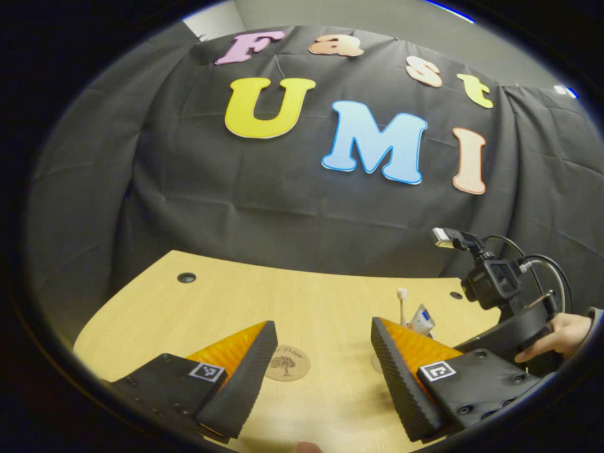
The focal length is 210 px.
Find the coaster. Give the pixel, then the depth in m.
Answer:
(286, 363), 0.282 m

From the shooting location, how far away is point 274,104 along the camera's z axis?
2.270ft

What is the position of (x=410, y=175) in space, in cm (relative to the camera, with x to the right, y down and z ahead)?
(42.1, -23.5, 68.9)

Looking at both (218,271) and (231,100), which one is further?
(231,100)

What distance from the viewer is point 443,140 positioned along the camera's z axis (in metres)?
0.661

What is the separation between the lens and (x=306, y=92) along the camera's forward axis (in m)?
0.684

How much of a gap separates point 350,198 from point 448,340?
0.618 meters

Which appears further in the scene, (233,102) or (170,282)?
(233,102)

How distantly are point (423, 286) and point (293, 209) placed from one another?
0.590 m

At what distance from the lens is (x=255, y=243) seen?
0.737 metres

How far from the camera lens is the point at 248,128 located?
0.702 metres

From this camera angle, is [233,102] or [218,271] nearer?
[218,271]

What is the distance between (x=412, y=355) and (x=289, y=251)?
2.196 feet

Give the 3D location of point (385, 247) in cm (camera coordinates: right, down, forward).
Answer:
(32.3, 9.3, 73.3)

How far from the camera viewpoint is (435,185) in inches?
27.18

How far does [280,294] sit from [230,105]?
86.5cm

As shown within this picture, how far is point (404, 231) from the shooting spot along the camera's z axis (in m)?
0.724

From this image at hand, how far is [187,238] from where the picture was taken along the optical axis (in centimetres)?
73.9
